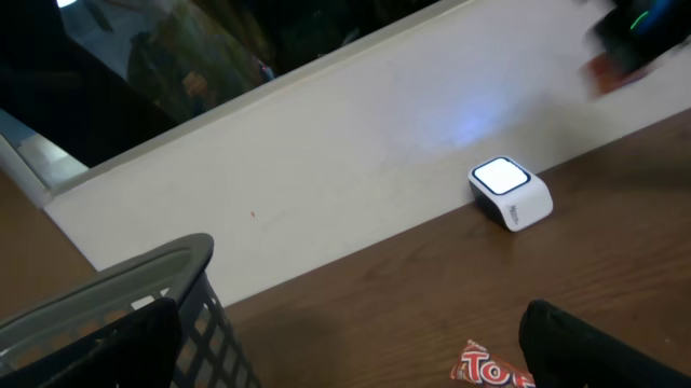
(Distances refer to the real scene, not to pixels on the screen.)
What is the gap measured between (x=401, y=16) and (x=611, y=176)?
464 mm

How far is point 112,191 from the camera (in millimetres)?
664

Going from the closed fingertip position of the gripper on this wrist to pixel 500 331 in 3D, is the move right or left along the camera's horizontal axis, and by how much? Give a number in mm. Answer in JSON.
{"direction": "right", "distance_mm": 188}

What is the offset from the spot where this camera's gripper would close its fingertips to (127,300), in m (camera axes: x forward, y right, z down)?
(0.248, -0.217, 0.071)

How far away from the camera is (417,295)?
54.5 cm

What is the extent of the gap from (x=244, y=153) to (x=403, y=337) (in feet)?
1.385

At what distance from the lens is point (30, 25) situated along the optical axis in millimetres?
596

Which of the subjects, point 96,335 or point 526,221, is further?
point 526,221

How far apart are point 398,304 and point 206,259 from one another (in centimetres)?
35.0

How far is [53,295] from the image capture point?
356mm

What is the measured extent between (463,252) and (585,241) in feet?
0.572

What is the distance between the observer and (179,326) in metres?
0.099

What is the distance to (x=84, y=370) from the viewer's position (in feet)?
0.211

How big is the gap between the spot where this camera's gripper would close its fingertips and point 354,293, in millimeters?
540

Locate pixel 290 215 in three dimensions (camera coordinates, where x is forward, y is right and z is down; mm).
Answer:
(704, -114, 42)

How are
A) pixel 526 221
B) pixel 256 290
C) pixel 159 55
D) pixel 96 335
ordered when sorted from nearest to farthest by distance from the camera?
pixel 96 335
pixel 526 221
pixel 159 55
pixel 256 290

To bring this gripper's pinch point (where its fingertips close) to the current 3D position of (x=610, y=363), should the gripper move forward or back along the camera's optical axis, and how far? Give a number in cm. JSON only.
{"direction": "back", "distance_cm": 3.4}

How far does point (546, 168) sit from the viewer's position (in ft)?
2.316

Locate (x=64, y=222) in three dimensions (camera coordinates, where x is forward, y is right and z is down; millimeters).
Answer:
(679, -556, 56)

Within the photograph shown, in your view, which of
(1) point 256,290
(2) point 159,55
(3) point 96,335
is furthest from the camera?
(1) point 256,290

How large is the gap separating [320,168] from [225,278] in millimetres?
317

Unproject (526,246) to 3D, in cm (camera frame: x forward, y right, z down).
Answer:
(53.7, 27.4, 8.1)

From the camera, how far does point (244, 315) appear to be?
70.6cm

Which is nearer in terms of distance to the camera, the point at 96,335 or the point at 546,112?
the point at 96,335

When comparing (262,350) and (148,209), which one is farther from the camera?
(148,209)

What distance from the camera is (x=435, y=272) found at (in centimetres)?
57.6

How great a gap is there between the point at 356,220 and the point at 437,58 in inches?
13.40
